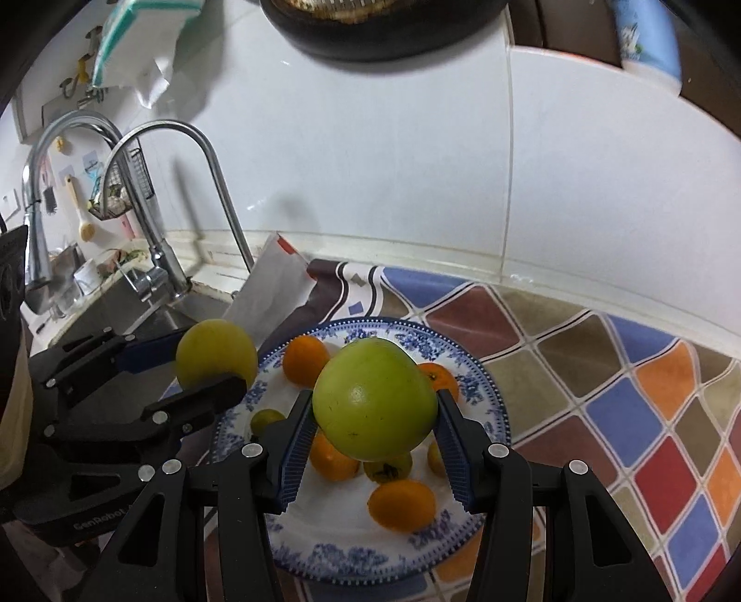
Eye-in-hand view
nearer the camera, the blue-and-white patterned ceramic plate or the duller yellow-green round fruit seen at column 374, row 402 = duller yellow-green round fruit
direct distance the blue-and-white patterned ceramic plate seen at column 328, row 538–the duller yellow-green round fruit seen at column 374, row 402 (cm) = 11.8
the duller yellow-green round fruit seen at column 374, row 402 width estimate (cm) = 4.1
